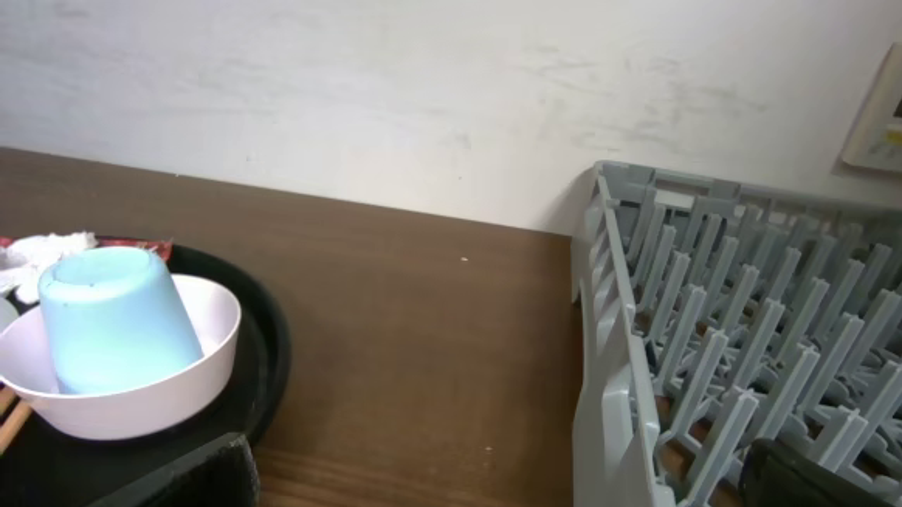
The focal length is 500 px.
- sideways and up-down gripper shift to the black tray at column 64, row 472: 22.9 centimetres to the left, then 13.4 centimetres down
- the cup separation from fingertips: 26.0 centimetres
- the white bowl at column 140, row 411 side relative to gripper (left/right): left
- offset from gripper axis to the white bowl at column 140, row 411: 19.5 centimetres to the left, then 11.0 centimetres down
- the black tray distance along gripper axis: 12.5 centimetres
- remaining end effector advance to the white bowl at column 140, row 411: 14.6 centimetres
